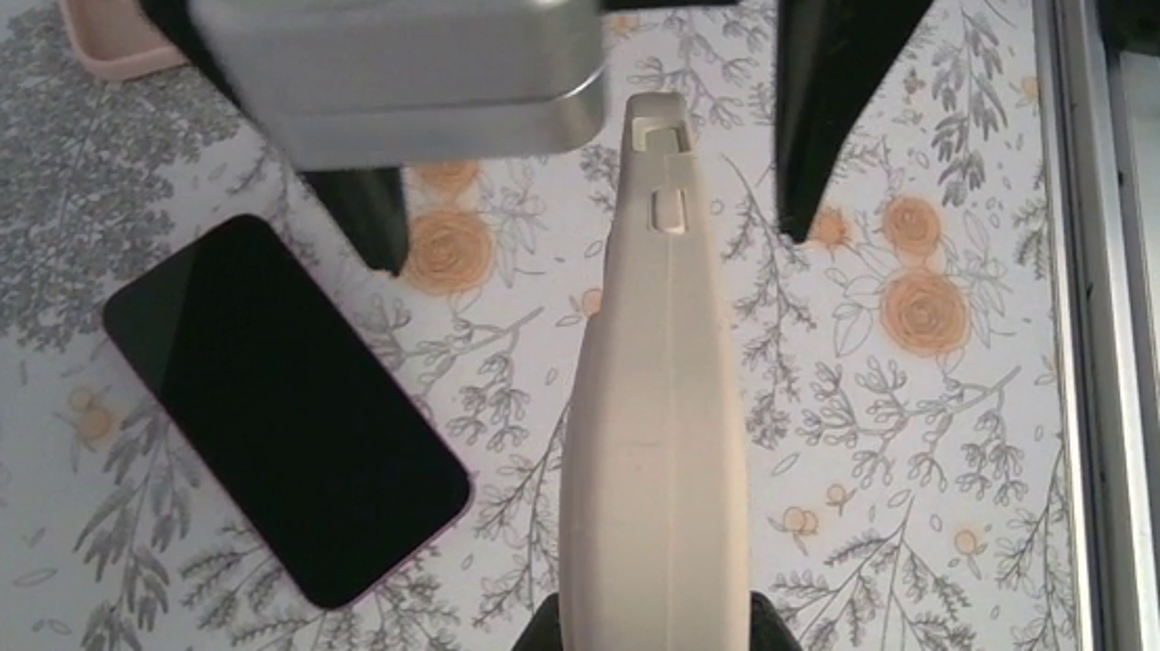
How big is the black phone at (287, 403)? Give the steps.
Real size ≈ 14.5 cm
Endpoints: (174, 253), (403, 558)
Apparent size = √((403 − 174)² + (558 − 253)²) = 381 px
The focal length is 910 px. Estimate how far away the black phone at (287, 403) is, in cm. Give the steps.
Distance from the camera = focal length × real size ÷ apparent size = 910 × 14.5 ÷ 381 = 34.6 cm
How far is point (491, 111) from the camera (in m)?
0.101
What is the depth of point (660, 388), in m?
0.072
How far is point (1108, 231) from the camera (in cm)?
40.9
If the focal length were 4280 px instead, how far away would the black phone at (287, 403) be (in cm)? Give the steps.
Distance from the camera = focal length × real size ÷ apparent size = 4280 × 14.5 ÷ 381 = 162.9 cm
